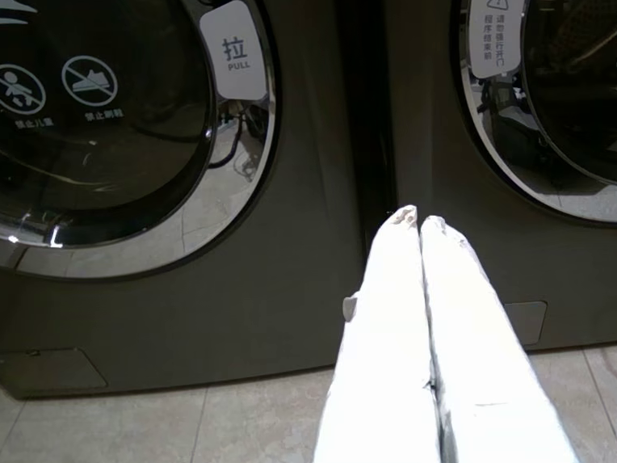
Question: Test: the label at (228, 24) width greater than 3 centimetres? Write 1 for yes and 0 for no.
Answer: 1

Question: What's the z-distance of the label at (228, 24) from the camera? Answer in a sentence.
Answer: Measured from the camera, the label at (228, 24) is 52.3 centimetres away.

